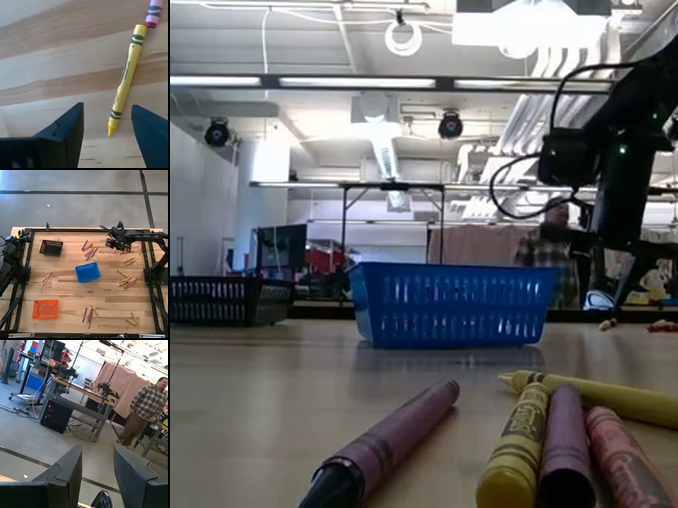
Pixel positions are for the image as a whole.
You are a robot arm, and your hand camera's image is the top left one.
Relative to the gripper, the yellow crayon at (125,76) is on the right.
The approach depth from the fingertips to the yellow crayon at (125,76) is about 0.7 in.
